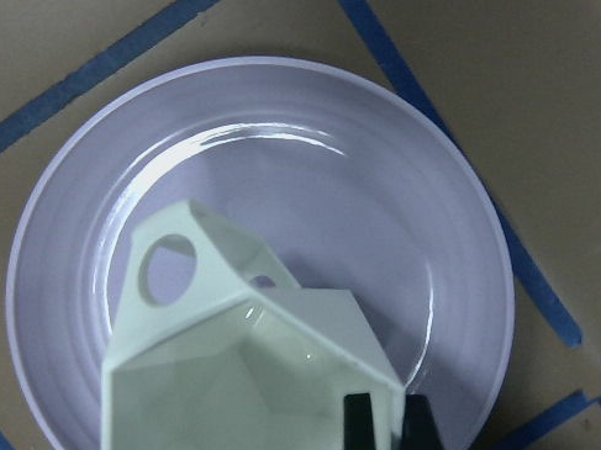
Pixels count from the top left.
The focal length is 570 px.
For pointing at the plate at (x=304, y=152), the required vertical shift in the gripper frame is up.
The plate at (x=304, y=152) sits 12.0cm from the gripper's fingertips.
